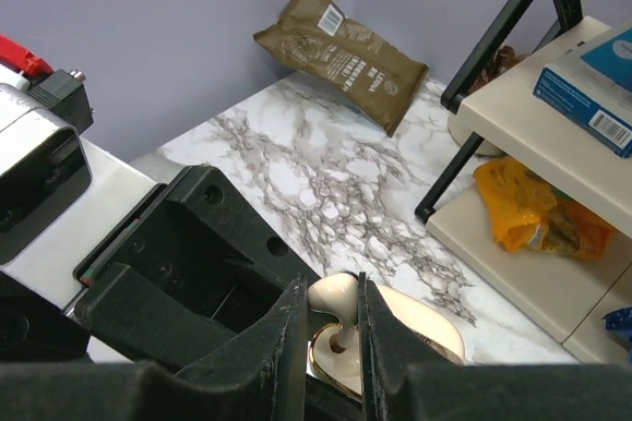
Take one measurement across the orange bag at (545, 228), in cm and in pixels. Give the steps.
Real span ≈ 18.2 cm
Opposite edges: (476, 181), (592, 260)
Span in pixels = √((592 − 476)² + (260 − 181)²) = 140 px
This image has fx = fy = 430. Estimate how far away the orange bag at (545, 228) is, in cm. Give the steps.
Distance from the camera = focal length × real span ÷ span in pixels = 430 × 18.2 ÷ 140 = 55.9 cm
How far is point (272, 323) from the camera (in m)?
0.104
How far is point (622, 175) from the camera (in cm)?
37.9
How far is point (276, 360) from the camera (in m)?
0.093
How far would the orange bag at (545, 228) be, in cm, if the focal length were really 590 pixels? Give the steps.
Distance from the camera = focal length × real span ÷ span in pixels = 590 × 18.2 ÷ 140 = 76.7 cm
